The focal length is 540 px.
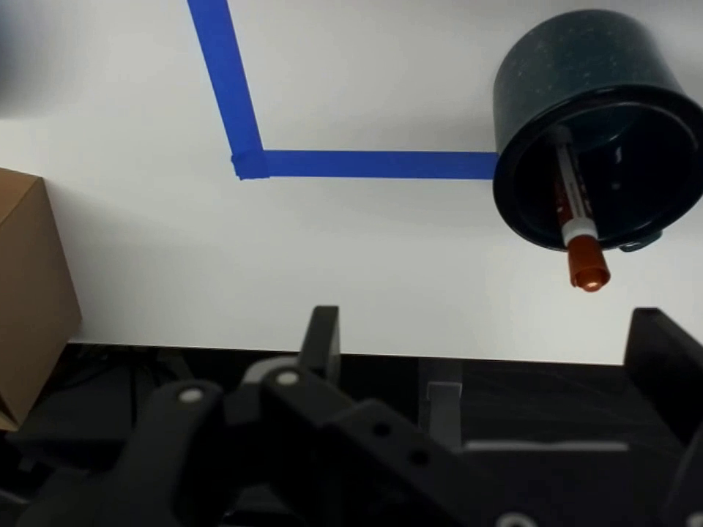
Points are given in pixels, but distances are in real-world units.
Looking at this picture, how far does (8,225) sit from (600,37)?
41.6cm

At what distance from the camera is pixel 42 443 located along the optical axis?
1.333 metres

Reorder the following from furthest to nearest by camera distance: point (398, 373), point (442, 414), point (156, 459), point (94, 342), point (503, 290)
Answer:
point (442, 414) > point (398, 373) > point (94, 342) > point (503, 290) > point (156, 459)

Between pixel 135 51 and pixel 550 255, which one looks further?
pixel 550 255

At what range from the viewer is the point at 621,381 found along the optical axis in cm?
183.8

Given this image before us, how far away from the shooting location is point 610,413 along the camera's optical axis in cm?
199.1

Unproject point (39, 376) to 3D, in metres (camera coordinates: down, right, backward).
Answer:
(0.104, -0.286, -0.508)

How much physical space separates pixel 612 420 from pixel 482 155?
201.6 cm

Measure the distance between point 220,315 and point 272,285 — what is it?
79 millimetres

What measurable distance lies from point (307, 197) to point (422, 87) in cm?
12.7

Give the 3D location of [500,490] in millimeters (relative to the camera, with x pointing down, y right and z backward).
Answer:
(32, 21, -75)

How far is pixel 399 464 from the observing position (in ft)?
0.272

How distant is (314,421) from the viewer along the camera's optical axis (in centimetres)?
9.7

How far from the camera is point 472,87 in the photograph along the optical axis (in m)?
0.328

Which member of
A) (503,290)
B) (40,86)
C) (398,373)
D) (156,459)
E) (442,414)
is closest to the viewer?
(156,459)

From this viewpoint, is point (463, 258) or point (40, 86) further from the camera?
point (463, 258)

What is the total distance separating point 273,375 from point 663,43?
297 mm

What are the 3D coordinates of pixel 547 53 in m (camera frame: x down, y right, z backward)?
(-0.107, 0.099, -0.268)

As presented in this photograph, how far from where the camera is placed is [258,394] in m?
0.114

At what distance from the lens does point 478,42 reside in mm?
306

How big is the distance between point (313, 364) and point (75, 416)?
4.115ft

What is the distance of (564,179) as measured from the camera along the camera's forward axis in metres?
0.282

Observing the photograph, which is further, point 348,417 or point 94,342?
point 94,342
